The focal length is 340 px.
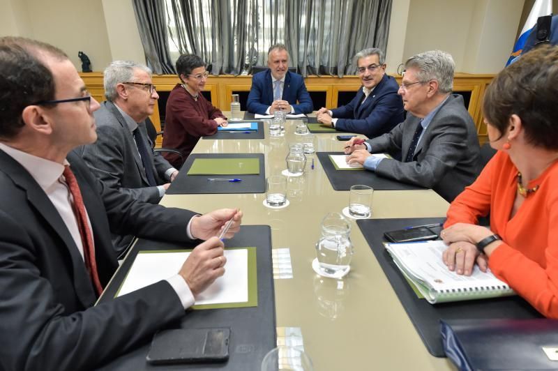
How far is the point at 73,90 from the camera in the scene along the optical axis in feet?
3.05

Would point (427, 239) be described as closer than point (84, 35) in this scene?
Yes

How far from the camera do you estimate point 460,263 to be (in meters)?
0.94

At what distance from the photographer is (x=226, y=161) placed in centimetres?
195

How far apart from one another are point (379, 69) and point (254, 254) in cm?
246

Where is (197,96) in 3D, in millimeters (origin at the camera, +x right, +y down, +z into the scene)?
(-738, -808, 3105)

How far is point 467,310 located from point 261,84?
323cm

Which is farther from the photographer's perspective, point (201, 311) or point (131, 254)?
point (131, 254)

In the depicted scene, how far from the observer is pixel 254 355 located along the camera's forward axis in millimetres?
700

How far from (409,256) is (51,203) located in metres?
0.98

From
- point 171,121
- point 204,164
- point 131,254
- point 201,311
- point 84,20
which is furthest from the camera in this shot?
point 84,20

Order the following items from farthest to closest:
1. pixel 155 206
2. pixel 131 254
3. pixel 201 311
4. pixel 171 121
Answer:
pixel 171 121
pixel 155 206
pixel 131 254
pixel 201 311

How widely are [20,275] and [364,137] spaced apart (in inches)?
91.2

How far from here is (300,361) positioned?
2.24 feet

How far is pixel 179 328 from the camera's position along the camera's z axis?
0.77m

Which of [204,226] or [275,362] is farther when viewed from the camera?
[204,226]

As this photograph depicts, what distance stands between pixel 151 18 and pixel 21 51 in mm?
4078

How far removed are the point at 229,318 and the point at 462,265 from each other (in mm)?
639

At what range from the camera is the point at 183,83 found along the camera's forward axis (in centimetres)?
302

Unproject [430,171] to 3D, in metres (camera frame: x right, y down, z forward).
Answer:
(0.72, -0.07, 1.64)

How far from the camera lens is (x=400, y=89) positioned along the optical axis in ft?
6.64

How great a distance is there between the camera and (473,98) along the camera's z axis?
4832 millimetres

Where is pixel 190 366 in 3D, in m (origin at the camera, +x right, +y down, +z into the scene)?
(-0.18, 0.36, 0.68)
